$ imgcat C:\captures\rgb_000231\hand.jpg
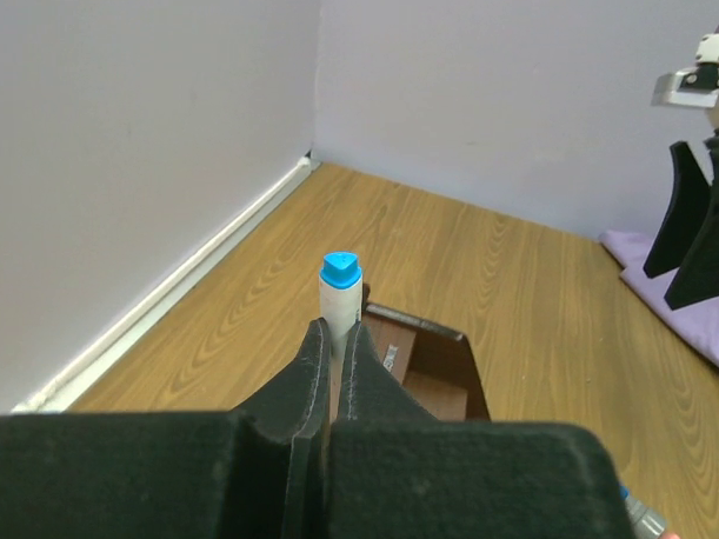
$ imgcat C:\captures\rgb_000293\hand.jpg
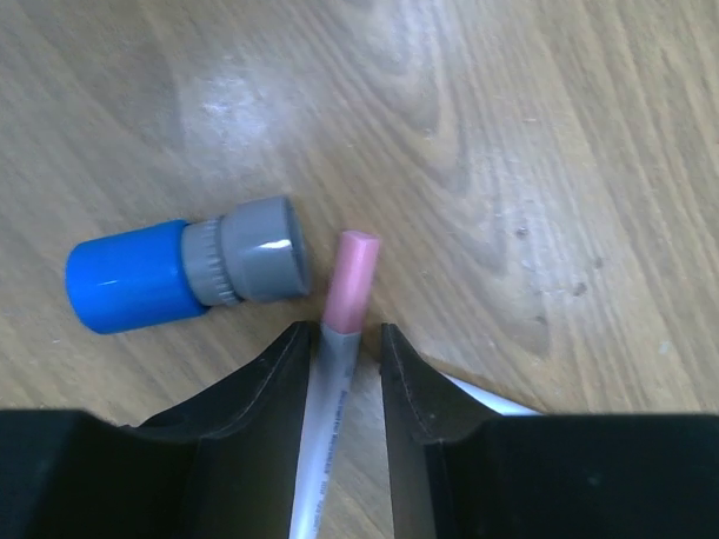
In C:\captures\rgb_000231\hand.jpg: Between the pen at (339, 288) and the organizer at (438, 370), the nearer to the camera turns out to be the pen.
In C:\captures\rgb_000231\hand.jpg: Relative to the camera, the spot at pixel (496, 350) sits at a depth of 48.2 centimeters.
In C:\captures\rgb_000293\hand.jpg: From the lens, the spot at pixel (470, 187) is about 14.7 centimeters away.
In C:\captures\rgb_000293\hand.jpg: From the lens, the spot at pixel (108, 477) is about 4.1 centimeters away.
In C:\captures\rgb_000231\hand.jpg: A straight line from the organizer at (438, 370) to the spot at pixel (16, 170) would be 32.6 centimeters long.
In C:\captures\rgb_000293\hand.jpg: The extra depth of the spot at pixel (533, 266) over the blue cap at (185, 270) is 3.3 centimeters.
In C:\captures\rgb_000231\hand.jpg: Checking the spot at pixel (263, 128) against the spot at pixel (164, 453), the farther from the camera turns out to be the spot at pixel (263, 128).
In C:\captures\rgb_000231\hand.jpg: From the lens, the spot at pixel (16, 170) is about 31.9 centimeters away.
